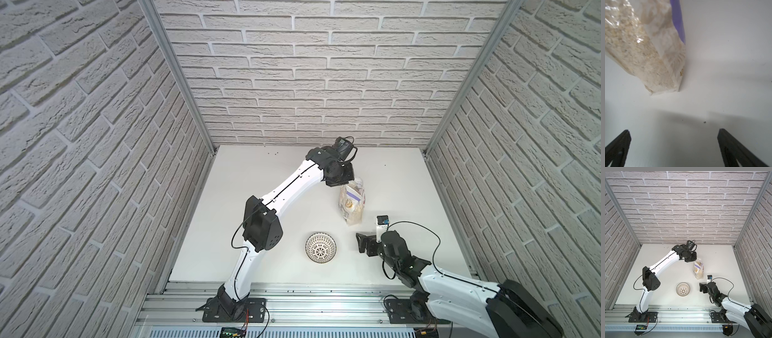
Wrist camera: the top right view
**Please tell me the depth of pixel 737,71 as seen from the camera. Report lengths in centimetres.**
16.7 centimetres

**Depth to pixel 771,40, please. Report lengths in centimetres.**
18.9 centimetres

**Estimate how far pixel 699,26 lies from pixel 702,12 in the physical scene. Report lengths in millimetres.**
54 millimetres

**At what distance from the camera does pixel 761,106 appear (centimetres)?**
14.2 centimetres

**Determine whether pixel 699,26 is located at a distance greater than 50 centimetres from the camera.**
no

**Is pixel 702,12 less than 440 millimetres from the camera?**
yes

